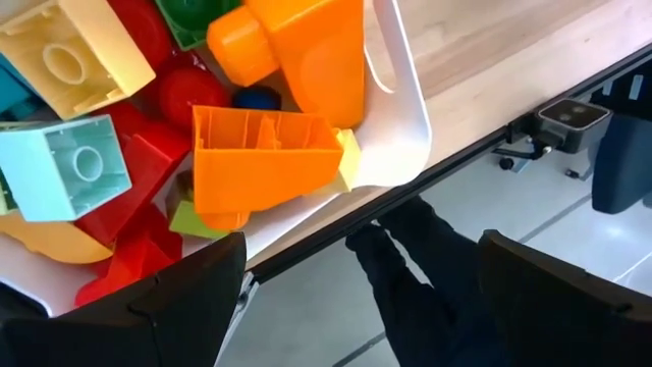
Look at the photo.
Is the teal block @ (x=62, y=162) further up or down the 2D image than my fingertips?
up
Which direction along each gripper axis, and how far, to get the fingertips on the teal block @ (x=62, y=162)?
left: 10.2 centimetres; up: 2.5 centimetres; forward: 1.2 centimetres
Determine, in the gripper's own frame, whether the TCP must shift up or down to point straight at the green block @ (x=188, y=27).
up
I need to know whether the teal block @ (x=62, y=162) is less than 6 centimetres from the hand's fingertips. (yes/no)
no
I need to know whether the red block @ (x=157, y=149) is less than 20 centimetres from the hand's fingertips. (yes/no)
yes
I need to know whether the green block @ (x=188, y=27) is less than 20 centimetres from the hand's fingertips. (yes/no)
yes
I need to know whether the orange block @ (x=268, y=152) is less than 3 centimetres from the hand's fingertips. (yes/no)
no
